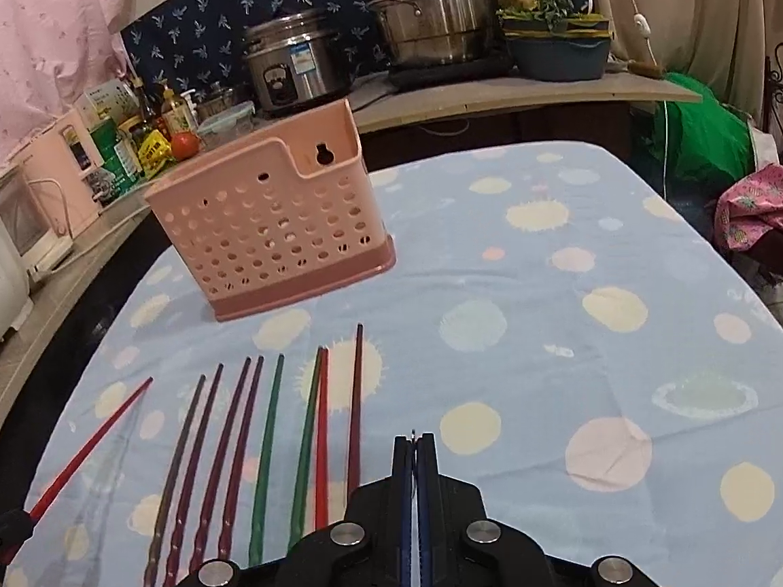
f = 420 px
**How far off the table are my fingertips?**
3.4 in

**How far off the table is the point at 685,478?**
0.0 in

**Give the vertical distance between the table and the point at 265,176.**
4.5 in

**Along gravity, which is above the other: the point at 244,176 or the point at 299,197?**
the point at 244,176

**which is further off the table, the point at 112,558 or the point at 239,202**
the point at 239,202

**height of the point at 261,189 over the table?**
4.2 in

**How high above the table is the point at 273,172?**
4.6 in

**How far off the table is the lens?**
7.9 in

